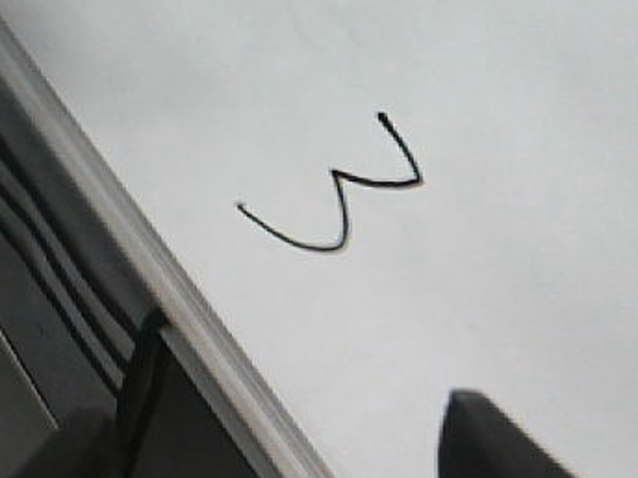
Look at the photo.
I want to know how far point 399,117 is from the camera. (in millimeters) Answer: It's about 346 mm away.
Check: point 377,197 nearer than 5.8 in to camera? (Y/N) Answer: N.
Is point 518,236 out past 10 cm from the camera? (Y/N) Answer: Y.
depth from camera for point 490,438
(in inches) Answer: Looks like 3.9 in.
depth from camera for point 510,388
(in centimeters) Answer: The camera is 32.6 cm from point 510,388.
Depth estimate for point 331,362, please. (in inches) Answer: 14.3 in from the camera.
